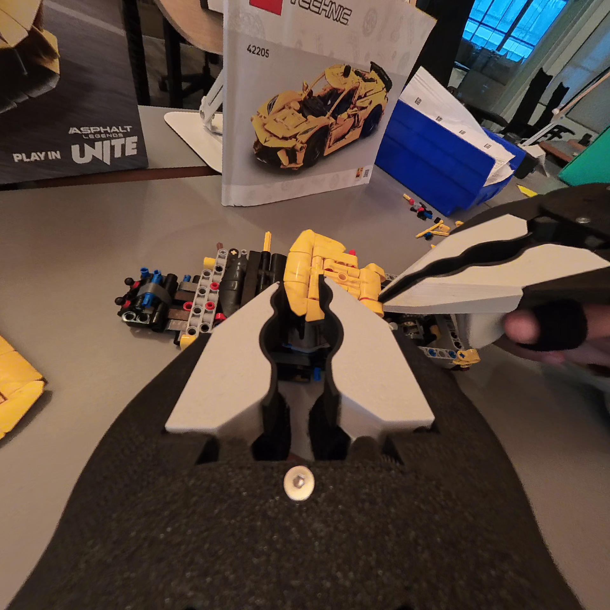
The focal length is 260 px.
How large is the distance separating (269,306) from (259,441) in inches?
3.76

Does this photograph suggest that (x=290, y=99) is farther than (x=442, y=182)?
No

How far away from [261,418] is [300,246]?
0.385 ft

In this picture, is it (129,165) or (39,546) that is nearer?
(39,546)

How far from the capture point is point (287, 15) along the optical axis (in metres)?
0.194

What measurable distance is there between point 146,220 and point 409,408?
0.263 meters

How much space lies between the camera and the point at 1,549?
105 mm

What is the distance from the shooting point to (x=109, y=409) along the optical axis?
14.3 centimetres

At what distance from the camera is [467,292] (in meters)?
0.131

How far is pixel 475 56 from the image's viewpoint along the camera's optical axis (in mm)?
4535

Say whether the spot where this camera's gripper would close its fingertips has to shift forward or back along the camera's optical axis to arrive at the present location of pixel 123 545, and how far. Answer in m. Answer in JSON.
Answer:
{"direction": "back", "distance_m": 0.111}

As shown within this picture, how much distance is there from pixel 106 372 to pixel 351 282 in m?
0.158

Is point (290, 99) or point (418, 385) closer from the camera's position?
point (418, 385)

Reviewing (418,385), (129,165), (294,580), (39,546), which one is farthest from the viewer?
(129,165)

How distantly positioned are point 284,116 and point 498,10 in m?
7.186

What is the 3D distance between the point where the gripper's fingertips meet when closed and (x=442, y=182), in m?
0.406

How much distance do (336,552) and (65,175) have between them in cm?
32.9

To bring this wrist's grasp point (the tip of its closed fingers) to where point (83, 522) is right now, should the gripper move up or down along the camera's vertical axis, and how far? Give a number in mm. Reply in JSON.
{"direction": "down", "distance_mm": 55}

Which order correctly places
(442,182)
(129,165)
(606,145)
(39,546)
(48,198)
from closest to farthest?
(39,546) < (48,198) < (129,165) < (442,182) < (606,145)

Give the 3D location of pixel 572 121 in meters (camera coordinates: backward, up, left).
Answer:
(-4.643, 3.329, -4.845)

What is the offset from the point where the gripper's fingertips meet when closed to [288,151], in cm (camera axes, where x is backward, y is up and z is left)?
(-12.6, 15.3, 1.8)

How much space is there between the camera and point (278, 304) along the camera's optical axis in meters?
0.117

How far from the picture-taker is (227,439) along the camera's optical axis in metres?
0.063

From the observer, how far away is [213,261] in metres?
0.185

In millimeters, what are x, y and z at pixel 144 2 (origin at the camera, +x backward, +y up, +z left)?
(-2101, 2482, 1319)

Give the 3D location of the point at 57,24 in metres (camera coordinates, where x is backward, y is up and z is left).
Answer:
(-0.175, 0.192, 0.169)

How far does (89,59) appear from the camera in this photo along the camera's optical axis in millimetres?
195
